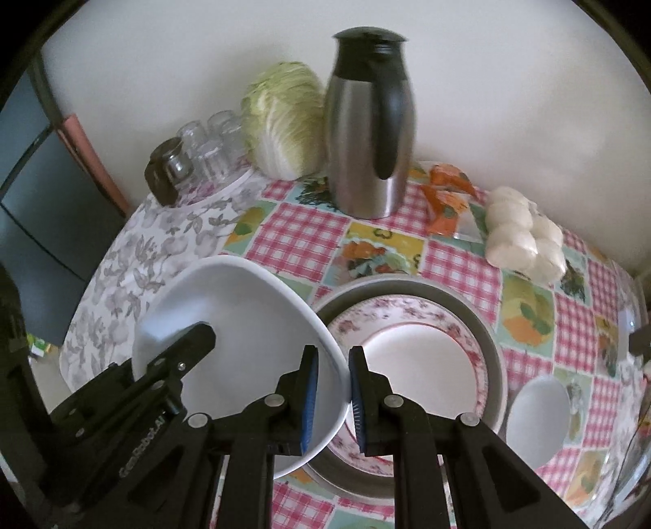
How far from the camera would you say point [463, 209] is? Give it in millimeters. I'd estimate 318 millimeters.
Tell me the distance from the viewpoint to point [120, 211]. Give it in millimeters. It's roughly 1045 millimeters from the lens.
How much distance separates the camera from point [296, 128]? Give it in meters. The camera is 0.302 meters from point [296, 128].
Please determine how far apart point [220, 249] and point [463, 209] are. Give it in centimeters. I'd say 37.6 centimeters.
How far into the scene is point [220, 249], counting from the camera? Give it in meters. Roughly 0.367 meters.
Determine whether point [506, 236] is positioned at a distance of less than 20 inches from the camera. yes
